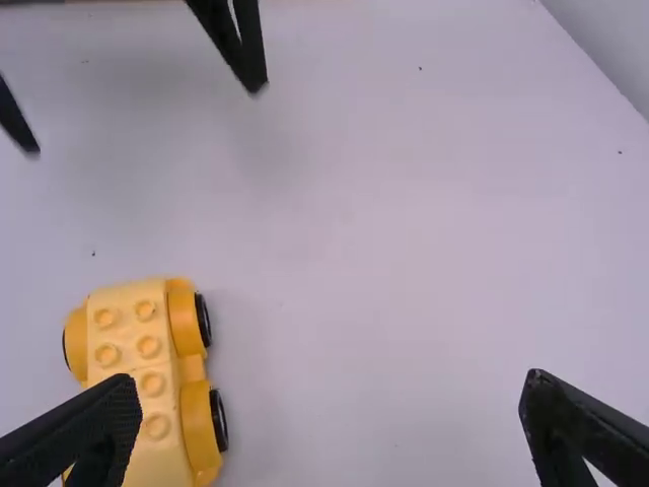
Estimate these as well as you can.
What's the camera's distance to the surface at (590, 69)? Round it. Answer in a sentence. Looking through the camera, the surface at (590, 69) is about 37 centimetres away.
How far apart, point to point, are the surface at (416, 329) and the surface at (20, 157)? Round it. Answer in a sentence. The distance from the surface at (416, 329) to the surface at (20, 157) is 27 centimetres.
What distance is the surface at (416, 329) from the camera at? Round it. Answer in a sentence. Seen from the camera, the surface at (416, 329) lies at a depth of 22 centimetres.
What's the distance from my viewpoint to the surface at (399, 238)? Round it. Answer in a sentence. The camera's distance to the surface at (399, 238) comes out to 25 centimetres.
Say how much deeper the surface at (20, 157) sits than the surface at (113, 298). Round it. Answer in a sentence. Relative to the surface at (113, 298), the surface at (20, 157) is further back by 8 centimetres.
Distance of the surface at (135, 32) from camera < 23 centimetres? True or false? False.
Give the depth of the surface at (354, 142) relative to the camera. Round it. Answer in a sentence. The camera is separated from the surface at (354, 142) by 29 centimetres.
